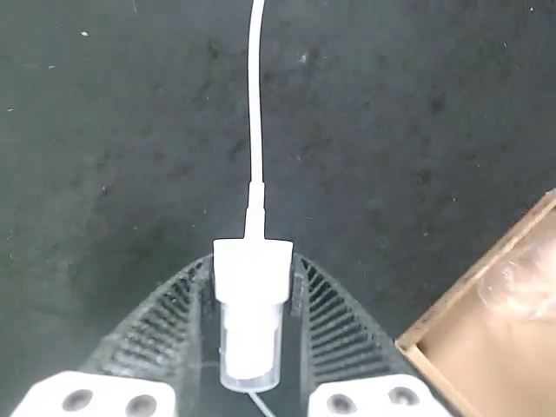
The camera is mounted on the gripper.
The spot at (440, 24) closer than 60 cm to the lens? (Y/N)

Y.

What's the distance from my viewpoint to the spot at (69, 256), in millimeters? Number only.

305

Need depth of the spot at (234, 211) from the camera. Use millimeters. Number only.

288

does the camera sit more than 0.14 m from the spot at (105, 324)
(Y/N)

Y.

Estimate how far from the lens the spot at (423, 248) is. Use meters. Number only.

0.262

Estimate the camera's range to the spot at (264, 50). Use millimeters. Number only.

314

